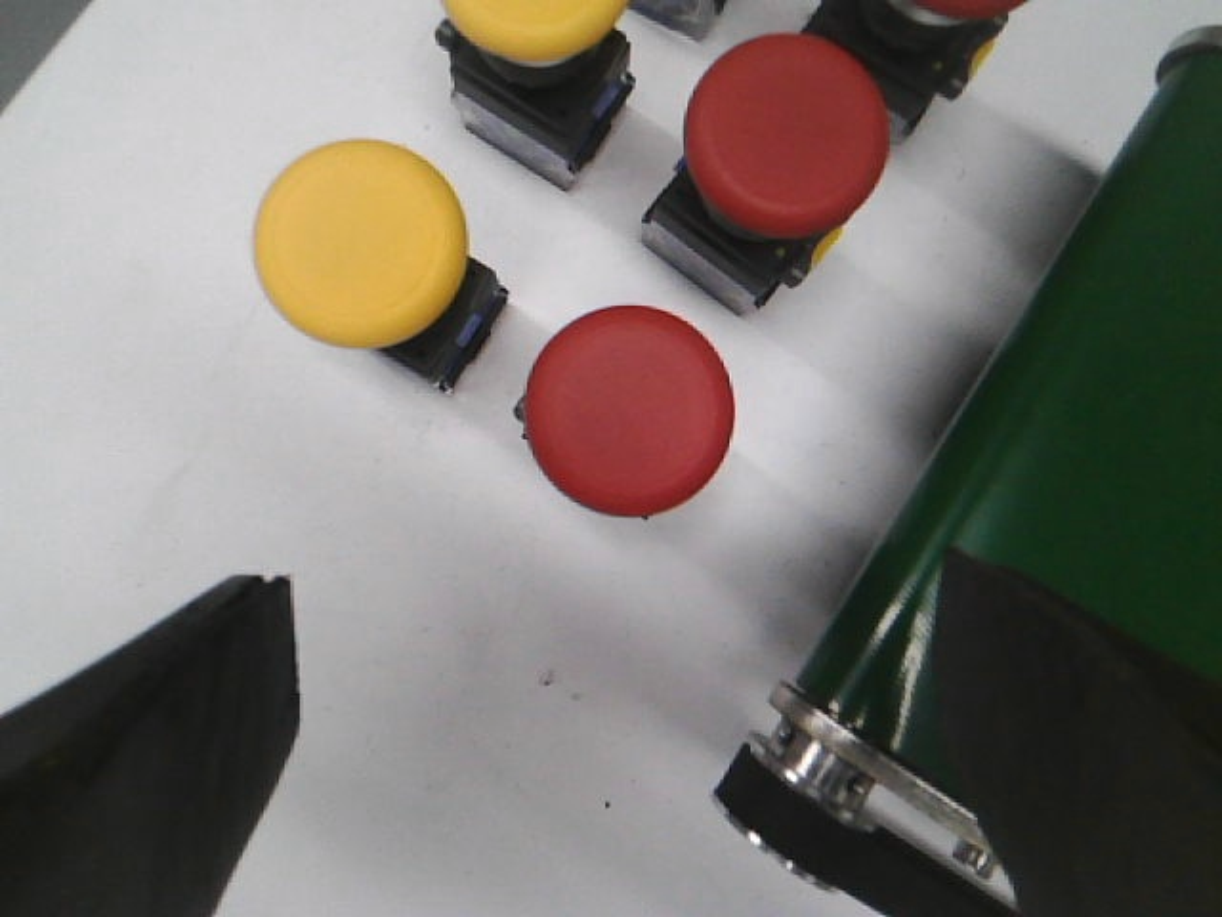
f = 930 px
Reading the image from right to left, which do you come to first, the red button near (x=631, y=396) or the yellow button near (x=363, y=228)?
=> The red button.
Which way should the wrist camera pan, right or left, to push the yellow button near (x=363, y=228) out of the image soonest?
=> Right.
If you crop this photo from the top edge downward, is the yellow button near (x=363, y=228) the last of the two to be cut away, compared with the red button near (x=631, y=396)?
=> No.
